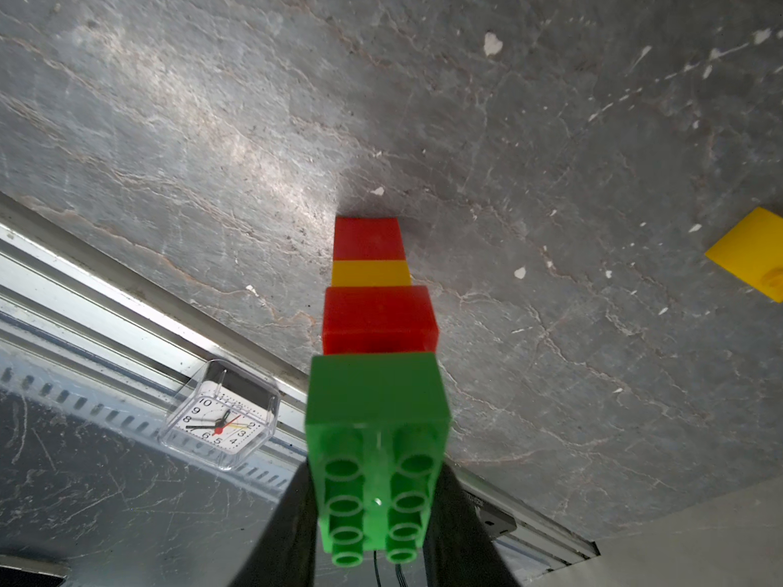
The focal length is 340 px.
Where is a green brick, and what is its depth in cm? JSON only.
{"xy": [377, 416], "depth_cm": 7.2}
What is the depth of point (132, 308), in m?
0.197
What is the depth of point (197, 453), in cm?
23.2
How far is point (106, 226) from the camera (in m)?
0.168
